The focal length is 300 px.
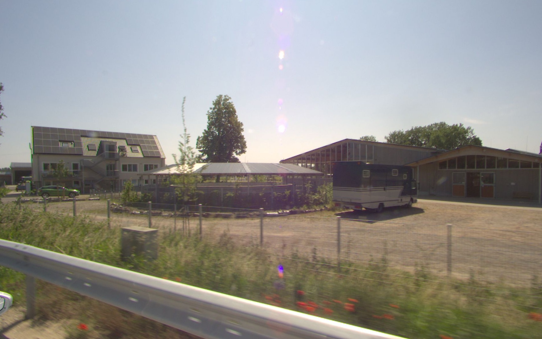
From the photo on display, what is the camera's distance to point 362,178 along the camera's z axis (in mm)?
20408

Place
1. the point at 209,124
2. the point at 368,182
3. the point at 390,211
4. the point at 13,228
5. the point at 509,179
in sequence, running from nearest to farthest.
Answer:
the point at 13,228
the point at 368,182
the point at 390,211
the point at 509,179
the point at 209,124

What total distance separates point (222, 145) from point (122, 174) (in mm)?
20622

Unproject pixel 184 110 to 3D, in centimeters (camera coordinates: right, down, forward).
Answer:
(-331, -216, 1169)

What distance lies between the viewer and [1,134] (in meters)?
52.1

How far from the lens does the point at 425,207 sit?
26.2 meters

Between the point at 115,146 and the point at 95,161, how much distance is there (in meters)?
3.92

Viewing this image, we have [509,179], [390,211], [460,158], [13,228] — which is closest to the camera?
[13,228]

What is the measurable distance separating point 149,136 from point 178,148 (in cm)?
5387

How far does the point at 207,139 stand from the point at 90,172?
21480mm

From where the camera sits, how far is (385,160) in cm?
4051

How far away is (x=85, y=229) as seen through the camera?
10574mm

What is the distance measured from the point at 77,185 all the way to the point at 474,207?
54.8 metres

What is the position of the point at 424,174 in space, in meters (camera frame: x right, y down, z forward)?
(18.89, 0.61, 36.33)

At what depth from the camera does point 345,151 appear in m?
53.5

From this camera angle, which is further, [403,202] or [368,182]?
[403,202]

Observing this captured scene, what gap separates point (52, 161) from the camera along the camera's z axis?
47357 mm

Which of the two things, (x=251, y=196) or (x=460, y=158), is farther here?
(x=460, y=158)

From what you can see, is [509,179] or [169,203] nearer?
[169,203]

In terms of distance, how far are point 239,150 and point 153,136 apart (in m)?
22.5

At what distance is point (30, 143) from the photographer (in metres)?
46.5

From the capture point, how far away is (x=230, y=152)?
4974 cm

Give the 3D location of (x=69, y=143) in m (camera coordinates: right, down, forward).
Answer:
(-33.36, -4.10, 50.52)
